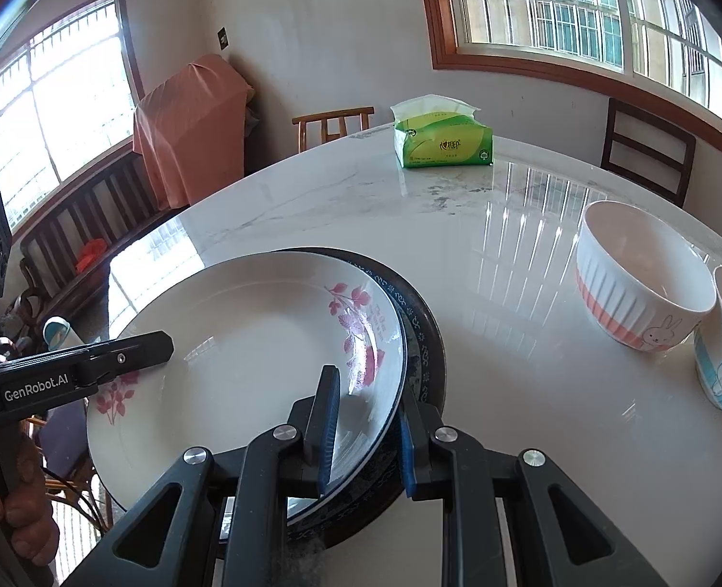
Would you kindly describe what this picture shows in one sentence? Two black grippers are handling a white plate with pink flowers above a shiny marble-patterned table, with a dark plate behind it, bowls to the right and a green tissue pack farther back.
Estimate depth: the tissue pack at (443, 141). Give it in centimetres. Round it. Looks like 35 centimetres.
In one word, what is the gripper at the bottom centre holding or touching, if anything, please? Plate
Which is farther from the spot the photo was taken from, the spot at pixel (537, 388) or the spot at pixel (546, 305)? The spot at pixel (546, 305) is further.
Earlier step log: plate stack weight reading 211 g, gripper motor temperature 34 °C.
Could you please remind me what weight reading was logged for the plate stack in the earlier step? The logged weight reading was 211 g.
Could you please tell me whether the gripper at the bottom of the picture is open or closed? The gripper is partly open, with its jaws on either side of an object's rim.
